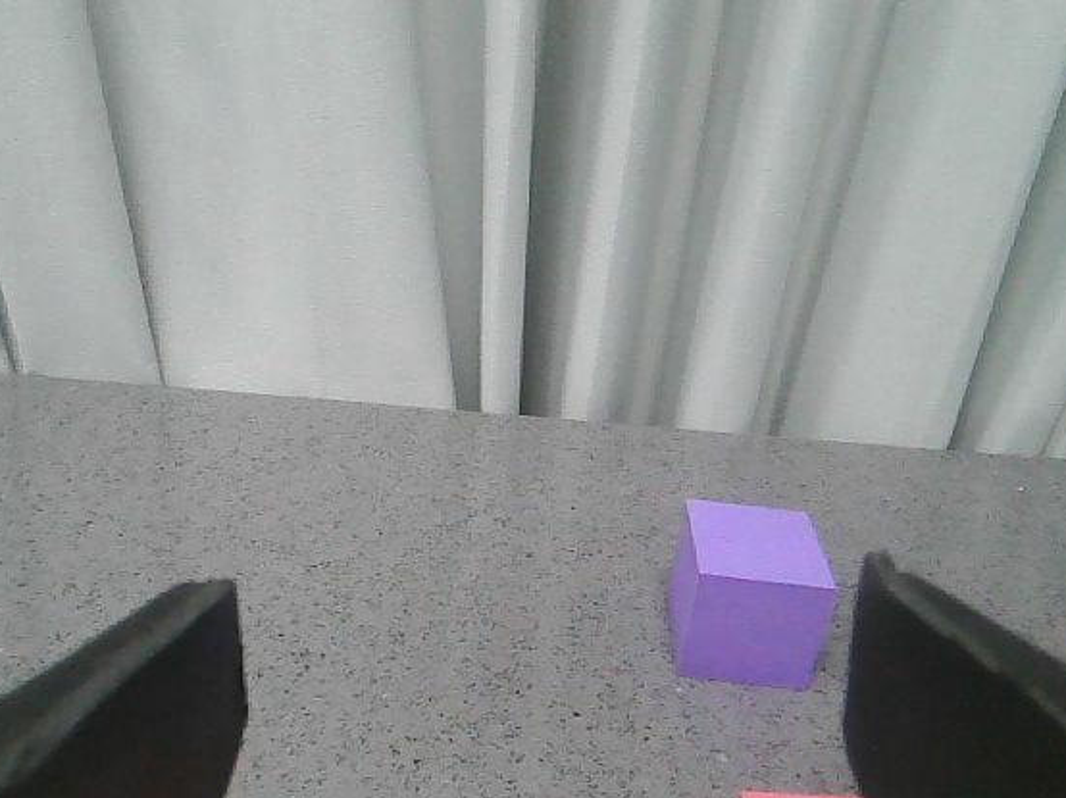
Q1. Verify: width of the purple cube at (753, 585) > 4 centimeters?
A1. Yes

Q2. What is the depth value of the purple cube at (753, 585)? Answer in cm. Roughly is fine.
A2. ~41 centimeters

